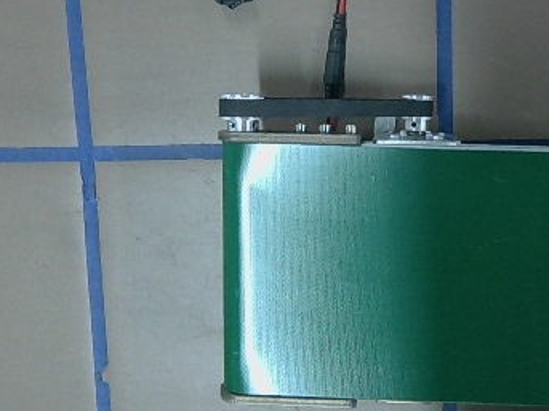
Q1. Is the camera closer to pixel 533,2 than to pixel 197,378?
A1. Yes

Q2. Tell me how far it is between pixel 533,2 and pixel 394,248.
A2. 183 millimeters

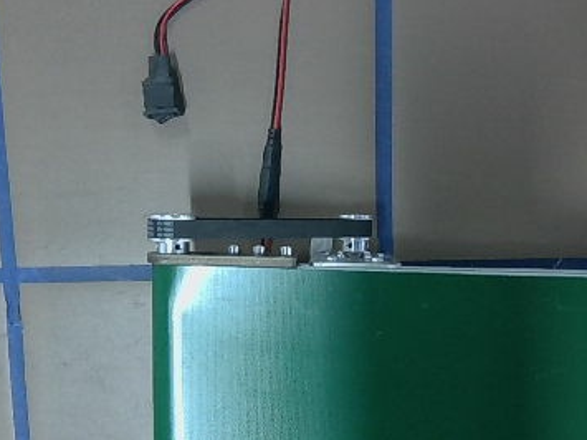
Q3. Tell me how far it is between pixel 20,86 and pixel 553,91.
A3. 325 millimeters

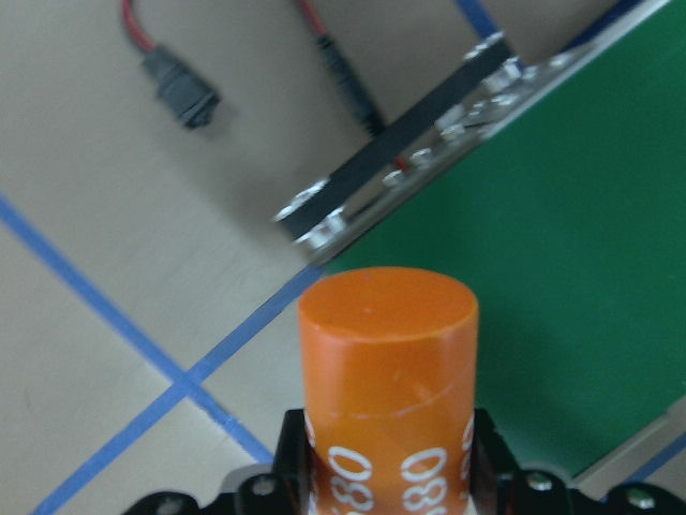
Q4. Tell me how far it is between pixel 205,112 and pixel 192,59.
A4. 28 millimeters

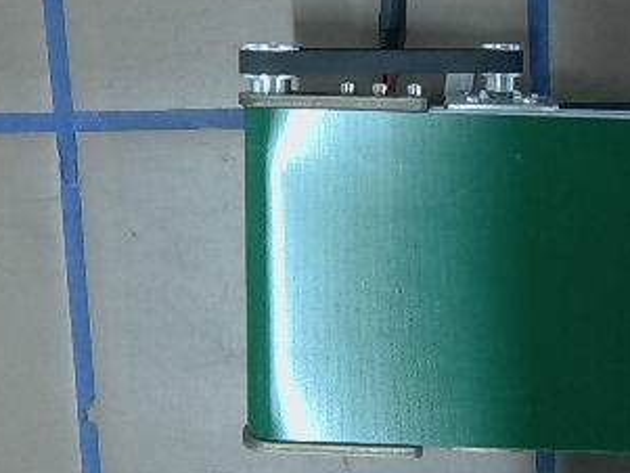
Q5. Tell me how far it is between pixel 42,291 and pixel 298,465.
A5. 161 millimeters

